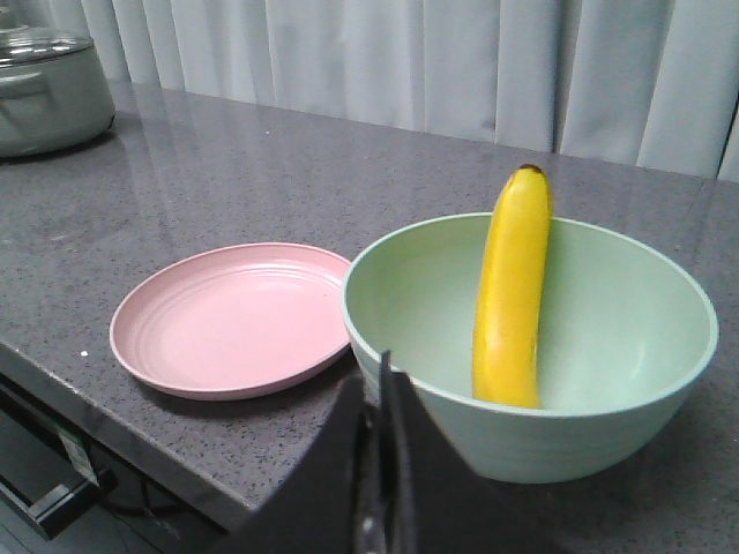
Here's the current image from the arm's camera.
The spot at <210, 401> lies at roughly three hundred eighty-nine millimetres from the camera.
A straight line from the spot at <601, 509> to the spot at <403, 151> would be five hundred ninety-five millimetres long.
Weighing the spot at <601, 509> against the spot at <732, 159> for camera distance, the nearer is the spot at <601, 509>.
